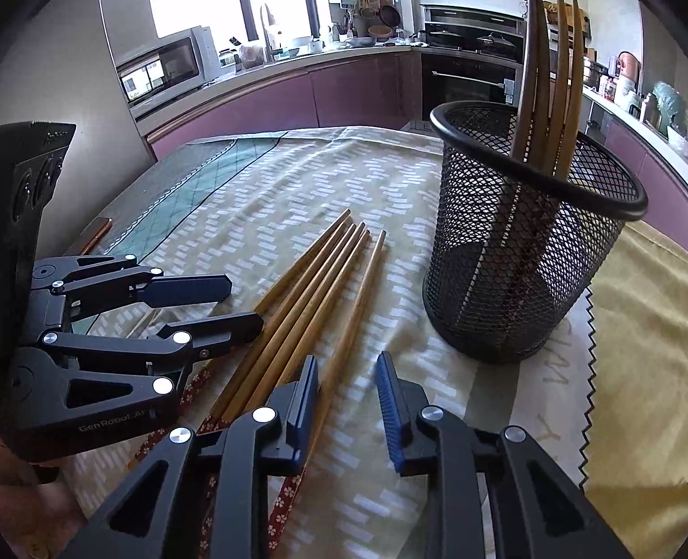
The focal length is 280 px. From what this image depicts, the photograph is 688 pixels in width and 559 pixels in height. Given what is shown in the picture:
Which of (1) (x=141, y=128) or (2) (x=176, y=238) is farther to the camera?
(1) (x=141, y=128)

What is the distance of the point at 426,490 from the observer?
0.09 m

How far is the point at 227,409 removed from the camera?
0.371 feet

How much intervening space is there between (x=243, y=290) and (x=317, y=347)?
66 millimetres

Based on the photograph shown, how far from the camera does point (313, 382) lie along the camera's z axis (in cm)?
10.3

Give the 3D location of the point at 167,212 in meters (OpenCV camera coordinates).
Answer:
(-0.194, -0.077, 0.256)

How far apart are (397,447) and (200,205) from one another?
275mm

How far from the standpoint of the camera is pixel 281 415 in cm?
8.0

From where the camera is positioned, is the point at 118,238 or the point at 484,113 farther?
the point at 118,238

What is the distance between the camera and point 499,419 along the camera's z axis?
0.10 meters

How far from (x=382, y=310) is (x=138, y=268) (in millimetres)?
141

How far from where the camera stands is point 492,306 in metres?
0.10

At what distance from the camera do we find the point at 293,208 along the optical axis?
218 millimetres

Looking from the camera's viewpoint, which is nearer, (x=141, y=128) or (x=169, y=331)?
(x=169, y=331)

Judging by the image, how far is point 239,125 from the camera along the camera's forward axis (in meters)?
0.74

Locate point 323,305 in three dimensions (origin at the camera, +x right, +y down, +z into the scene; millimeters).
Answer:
(-11, 13, 146)

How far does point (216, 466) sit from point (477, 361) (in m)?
0.12

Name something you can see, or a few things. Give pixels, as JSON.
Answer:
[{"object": "black mesh holder", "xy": [524, 235]}]
